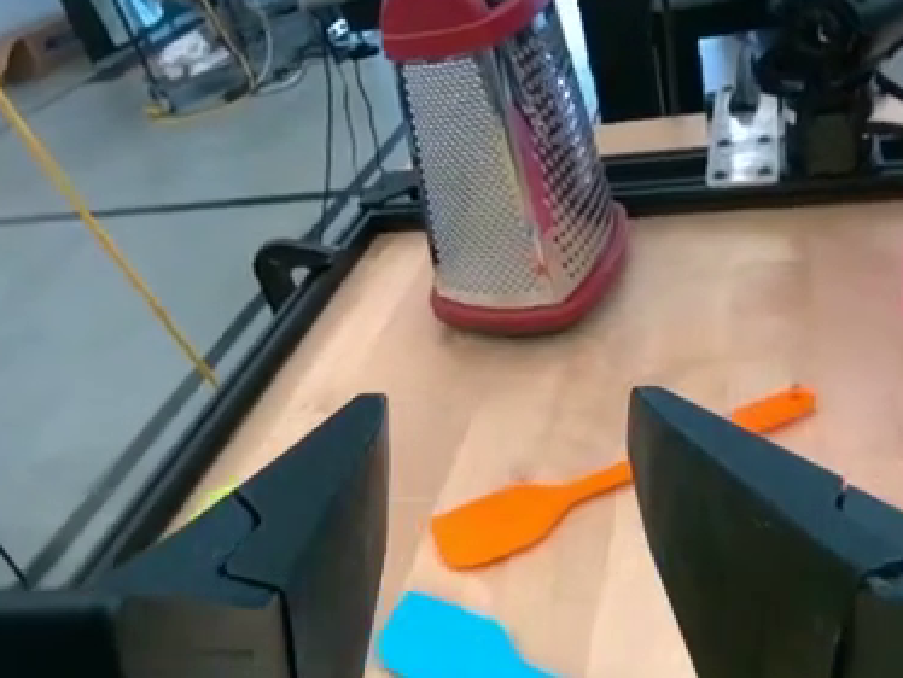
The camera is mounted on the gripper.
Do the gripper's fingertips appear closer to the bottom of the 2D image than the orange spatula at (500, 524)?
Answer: No.
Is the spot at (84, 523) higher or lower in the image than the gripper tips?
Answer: The spot at (84, 523) is lower in the image.
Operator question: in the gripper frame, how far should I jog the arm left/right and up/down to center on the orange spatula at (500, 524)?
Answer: The alignment correction needed for the orange spatula at (500, 524) in gripper coordinates is 2.5 cm to the right and 19.1 cm down.
